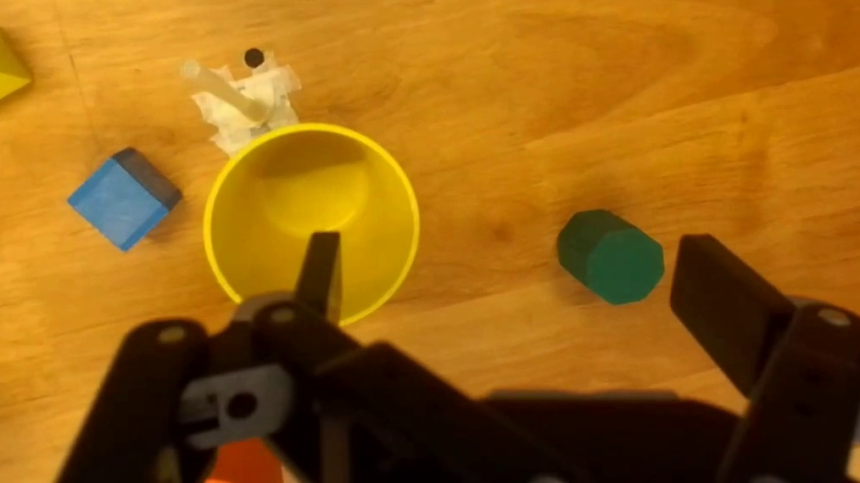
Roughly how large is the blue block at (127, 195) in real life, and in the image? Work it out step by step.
Real size ≈ 3.6 cm
Edges: (96, 227), (155, 168)
Apparent size = √((155 - 96)² + (227 - 168)²) = 83 px
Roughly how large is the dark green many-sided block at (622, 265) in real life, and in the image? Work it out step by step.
Real size ≈ 5.0 cm
Edges: (567, 224), (653, 288)
Apparent size = √((653 - 567)² + (288 - 224)²) = 107 px
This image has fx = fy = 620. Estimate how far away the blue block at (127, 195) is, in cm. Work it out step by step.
Distance from the camera = focal length · real size / apparent size = 620 · 3.6 / 83 = 26.9 cm
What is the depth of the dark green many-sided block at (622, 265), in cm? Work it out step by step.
Distance from the camera = focal length · real size / apparent size = 620 · 5.0 / 107 = 29.0 cm
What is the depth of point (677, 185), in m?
0.33
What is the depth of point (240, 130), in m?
0.30
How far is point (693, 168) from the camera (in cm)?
32.8
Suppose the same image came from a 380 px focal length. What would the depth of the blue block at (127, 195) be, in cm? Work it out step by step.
Distance from the camera = focal length · real size / apparent size = 380 · 3.6 / 83 = 16.5 cm
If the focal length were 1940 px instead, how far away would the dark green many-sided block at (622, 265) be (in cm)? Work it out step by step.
Distance from the camera = focal length · real size / apparent size = 1940 · 5.0 / 107 = 90.7 cm
